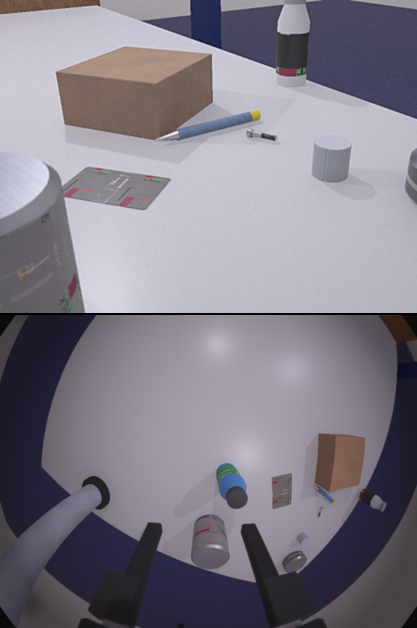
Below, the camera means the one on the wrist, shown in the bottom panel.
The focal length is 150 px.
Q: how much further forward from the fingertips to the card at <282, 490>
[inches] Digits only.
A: 7.9
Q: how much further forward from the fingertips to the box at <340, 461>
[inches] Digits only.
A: 5.4
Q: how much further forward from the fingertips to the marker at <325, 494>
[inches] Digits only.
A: 7.3
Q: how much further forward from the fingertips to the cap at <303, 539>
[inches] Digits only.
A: 6.7
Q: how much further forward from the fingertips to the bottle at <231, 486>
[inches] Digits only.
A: 3.9
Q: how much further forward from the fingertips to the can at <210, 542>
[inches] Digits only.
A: 4.0
